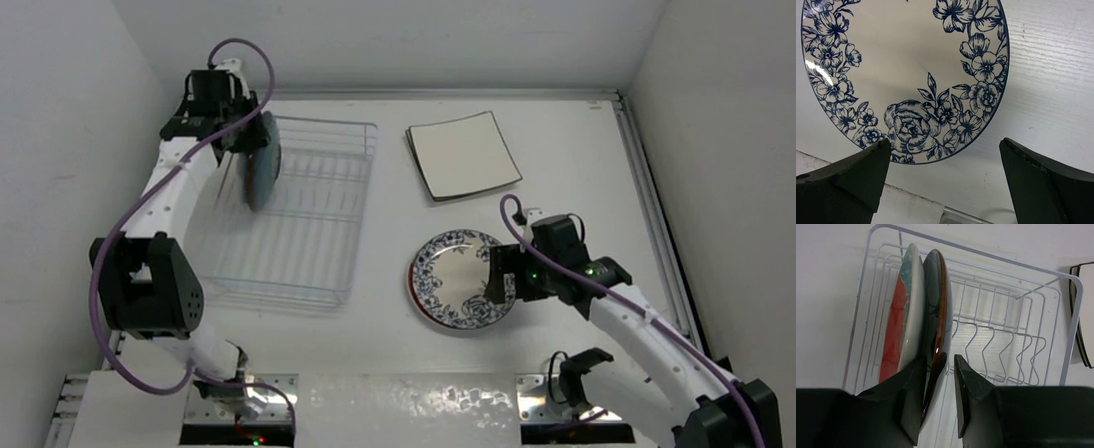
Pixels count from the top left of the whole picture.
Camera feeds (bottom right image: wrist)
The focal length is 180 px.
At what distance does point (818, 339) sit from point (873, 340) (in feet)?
0.297

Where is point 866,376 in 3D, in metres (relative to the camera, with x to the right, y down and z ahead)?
(-0.143, 0.069, 0.325)

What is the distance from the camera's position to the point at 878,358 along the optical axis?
0.326 metres

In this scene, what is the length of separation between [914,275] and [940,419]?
0.297 metres

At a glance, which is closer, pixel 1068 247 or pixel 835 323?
pixel 835 323

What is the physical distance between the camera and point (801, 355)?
304 mm

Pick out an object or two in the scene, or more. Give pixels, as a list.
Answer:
- plate (933, 294)

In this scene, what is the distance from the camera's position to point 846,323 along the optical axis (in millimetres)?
314

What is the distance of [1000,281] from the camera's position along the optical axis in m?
0.357

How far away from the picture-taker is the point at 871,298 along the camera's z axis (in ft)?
1.047

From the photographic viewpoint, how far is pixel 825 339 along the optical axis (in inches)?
12.19

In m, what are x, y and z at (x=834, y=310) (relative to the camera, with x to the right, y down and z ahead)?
(-0.192, -0.047, 0.310)

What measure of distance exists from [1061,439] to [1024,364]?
381 millimetres

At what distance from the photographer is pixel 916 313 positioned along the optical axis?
0.432ft

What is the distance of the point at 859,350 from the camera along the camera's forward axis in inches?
12.62

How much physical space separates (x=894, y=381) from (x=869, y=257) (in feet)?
0.977

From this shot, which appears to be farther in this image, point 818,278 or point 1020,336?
point 1020,336

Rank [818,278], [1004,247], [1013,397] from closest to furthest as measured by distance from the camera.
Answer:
[1013,397] < [818,278] < [1004,247]
